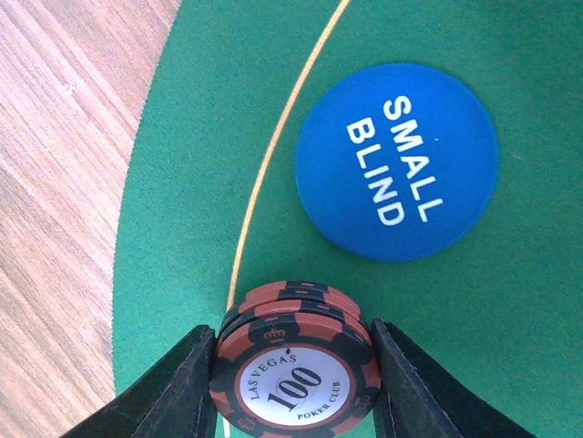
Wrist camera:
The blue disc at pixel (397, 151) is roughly five centimetres across.
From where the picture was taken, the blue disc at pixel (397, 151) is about nine centimetres away.
